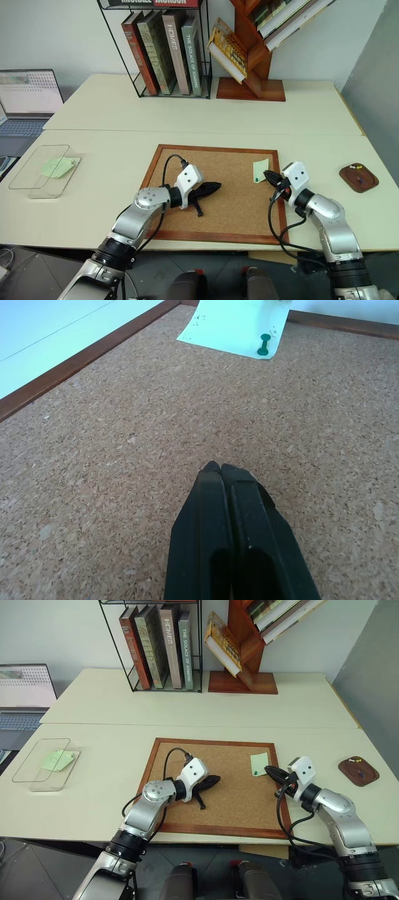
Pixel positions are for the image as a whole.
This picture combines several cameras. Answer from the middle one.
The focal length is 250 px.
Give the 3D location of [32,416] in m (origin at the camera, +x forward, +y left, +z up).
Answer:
(0.142, 0.098, 0.021)

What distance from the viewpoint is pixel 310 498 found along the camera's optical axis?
0.097 metres

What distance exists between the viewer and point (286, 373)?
150 mm

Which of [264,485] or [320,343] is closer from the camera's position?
[264,485]

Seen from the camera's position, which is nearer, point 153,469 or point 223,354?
point 153,469

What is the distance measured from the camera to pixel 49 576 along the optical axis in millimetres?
85

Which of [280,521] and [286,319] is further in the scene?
[286,319]

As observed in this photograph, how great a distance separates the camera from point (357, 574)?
0.079 metres

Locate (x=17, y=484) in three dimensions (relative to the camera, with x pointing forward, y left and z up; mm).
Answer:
(111, 83, -15)

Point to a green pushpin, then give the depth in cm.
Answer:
[264, 346], 16.5 cm

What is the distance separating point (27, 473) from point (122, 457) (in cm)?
4.6

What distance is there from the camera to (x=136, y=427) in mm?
129

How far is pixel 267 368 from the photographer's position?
0.155m

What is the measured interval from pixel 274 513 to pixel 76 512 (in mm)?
78

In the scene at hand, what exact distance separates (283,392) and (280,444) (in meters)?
0.040

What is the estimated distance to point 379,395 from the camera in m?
0.132

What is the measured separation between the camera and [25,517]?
100mm

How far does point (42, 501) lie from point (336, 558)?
0.117 metres
